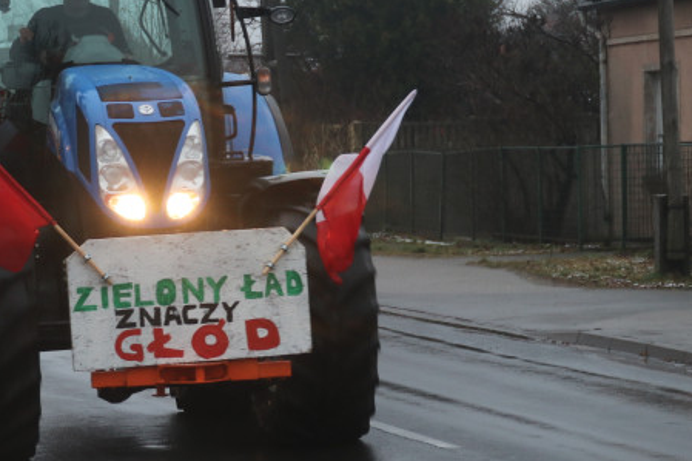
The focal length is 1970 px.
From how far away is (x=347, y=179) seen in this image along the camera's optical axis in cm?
996

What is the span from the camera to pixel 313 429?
34.9ft

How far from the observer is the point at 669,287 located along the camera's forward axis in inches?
874

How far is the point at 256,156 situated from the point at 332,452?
1810 millimetres

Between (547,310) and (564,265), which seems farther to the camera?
(564,265)

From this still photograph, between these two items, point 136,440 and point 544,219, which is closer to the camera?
point 136,440

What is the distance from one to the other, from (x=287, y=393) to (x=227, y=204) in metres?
1.09

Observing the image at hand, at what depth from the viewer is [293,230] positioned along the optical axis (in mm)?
10098

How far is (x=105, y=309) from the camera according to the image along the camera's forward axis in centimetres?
945

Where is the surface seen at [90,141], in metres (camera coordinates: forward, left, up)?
(9.93, 1.30, 0.45)

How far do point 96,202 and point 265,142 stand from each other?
1735 mm

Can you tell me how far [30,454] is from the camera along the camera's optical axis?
10.00 metres

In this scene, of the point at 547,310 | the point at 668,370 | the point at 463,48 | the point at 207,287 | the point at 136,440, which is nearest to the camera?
the point at 207,287

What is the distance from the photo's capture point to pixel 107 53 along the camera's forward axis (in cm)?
1093

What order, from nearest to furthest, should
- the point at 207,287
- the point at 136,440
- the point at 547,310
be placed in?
the point at 207,287, the point at 136,440, the point at 547,310

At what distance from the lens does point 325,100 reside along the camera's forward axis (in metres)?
48.9

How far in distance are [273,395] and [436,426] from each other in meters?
1.44

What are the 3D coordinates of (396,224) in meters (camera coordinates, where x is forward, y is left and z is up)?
(35.59, -0.91, 0.11)

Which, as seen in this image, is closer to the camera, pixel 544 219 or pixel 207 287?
pixel 207 287

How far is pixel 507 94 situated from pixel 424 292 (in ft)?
48.6

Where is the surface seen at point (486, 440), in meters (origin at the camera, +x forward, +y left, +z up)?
(11.21, -0.79, -1.18)

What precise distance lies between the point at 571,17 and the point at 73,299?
30723 mm

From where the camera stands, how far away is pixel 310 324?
9.92 meters
